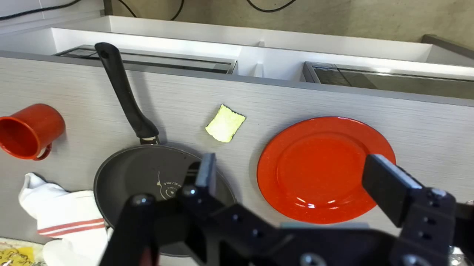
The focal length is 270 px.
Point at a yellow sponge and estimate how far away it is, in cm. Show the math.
Location: (223, 126)
Edge pixels: (215, 138), (233, 112)
Apparent size = sqrt((233 - 215)**2 + (138 - 112)**2) = 32 px
True size ~ 6.3 cm
Depth = focal length * true size / apparent size = 270 * 6.3 / 32 = 53.2 cm
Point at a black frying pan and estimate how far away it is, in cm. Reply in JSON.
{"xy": [145, 169], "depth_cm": 60.4}
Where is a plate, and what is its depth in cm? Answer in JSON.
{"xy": [311, 162], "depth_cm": 54.4}
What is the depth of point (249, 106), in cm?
51.0
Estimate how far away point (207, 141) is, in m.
0.557
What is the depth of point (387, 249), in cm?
8.6
